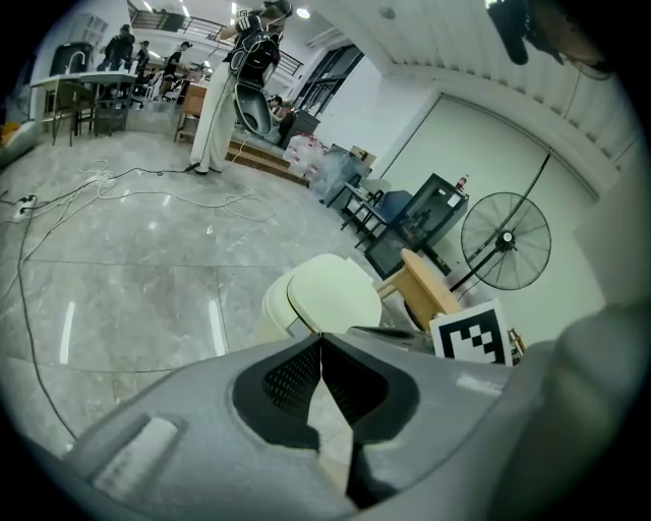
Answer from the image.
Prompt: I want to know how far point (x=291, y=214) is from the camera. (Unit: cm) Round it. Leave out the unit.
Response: 137

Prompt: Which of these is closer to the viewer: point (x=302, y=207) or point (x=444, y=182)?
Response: point (x=444, y=182)

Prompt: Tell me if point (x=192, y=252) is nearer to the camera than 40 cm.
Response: no

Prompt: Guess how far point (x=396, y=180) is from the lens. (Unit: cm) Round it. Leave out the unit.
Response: 202

